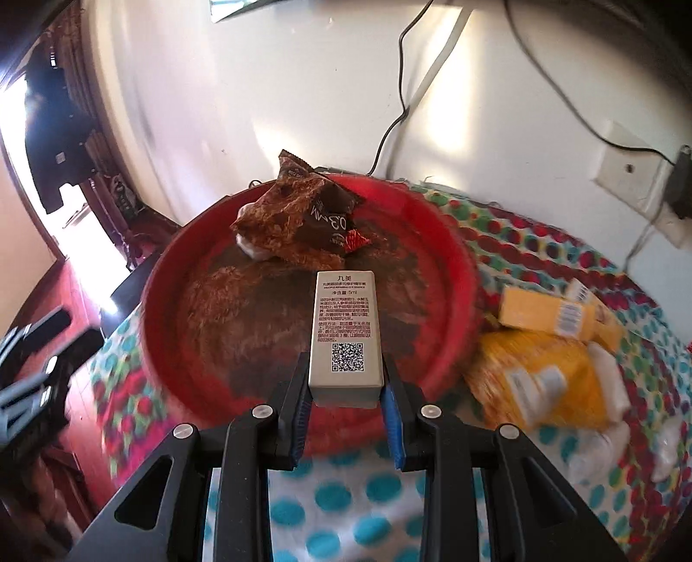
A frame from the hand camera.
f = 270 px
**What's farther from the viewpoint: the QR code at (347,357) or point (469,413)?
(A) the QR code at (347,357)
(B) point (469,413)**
B

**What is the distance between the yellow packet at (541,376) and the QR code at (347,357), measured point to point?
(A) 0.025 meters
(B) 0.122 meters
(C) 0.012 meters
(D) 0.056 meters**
B

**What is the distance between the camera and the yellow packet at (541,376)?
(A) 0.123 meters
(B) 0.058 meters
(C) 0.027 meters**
A

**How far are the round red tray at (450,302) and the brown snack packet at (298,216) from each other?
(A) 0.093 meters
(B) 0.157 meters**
B

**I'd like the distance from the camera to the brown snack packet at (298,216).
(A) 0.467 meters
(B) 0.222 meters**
B

